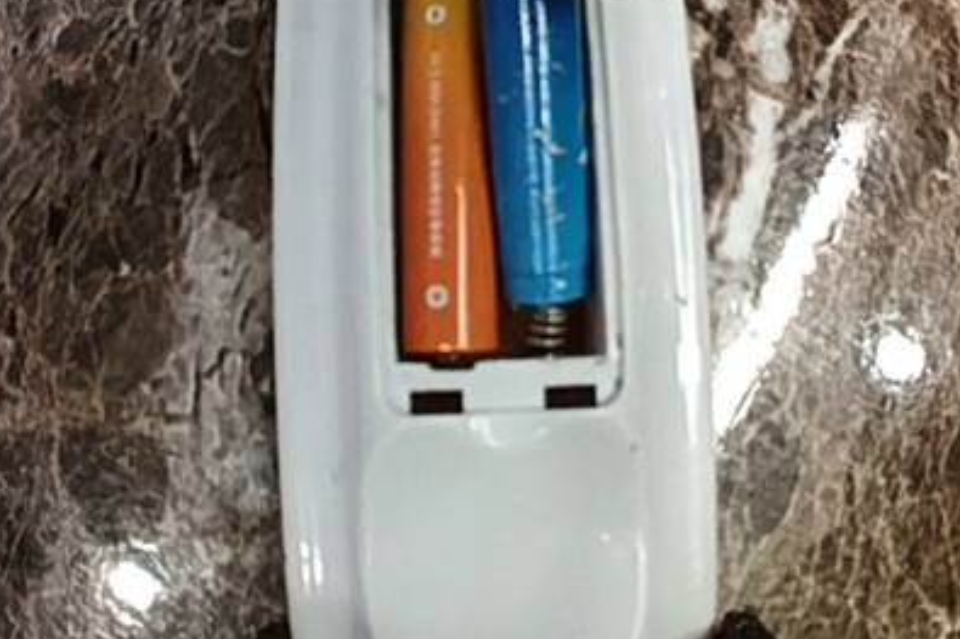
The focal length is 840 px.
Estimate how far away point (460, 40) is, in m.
0.089
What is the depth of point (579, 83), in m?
0.087
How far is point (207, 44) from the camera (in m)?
0.106
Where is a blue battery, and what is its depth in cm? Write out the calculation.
Location: (531, 20)
Opposite edges: (489, 138), (587, 134)
Apparent size = sqrt((587 - 489)^2 + (138 - 134)^2) = 98 px
Actual size: about 1.0 cm
Depth = focal length * actual size / apparent size = 840 * 1.0 / 98 = 8.6 cm
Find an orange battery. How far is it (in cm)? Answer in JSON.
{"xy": [450, 307], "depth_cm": 8.4}
